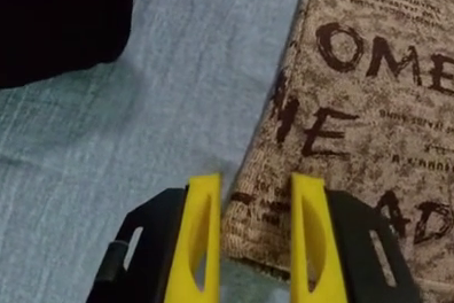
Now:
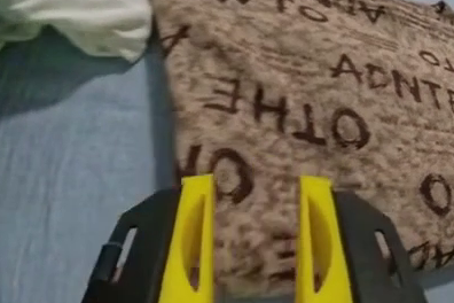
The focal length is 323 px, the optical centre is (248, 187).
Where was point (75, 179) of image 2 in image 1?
out of view
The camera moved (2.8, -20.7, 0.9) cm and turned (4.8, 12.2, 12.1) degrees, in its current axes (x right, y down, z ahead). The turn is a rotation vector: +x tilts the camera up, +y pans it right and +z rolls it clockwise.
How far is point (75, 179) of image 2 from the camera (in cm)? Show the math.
In image 1: out of view, so can't triangulate
Estimated depth: about 22.6 cm
